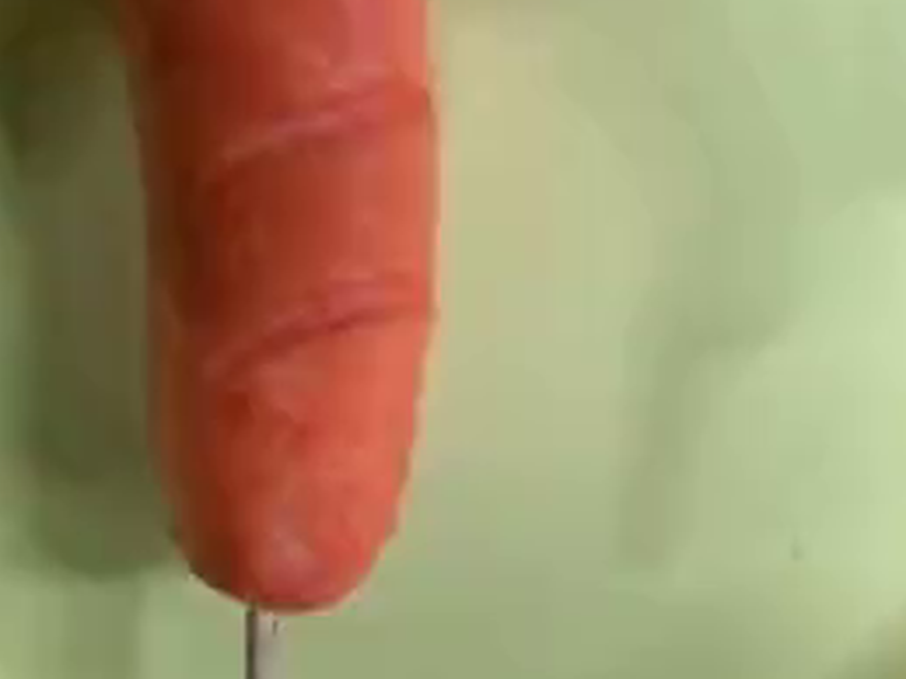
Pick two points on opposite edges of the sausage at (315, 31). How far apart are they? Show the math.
True span ≈ 2.6 cm
Endpoints: (132, 68), (424, 10)
Apparent span = √((424 − 132)² + (68 − 10)²) = 298 px
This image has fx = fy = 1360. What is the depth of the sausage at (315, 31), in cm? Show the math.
Depth = focal length × true span ÷ apparent span = 1360 × 2.6 ÷ 298 = 11.9 cm
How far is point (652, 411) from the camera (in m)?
0.159
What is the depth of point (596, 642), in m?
0.171
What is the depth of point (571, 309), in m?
0.153
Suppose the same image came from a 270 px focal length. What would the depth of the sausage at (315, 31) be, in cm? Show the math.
Depth = focal length × true span ÷ apparent span = 270 × 2.6 ÷ 298 = 2.4 cm
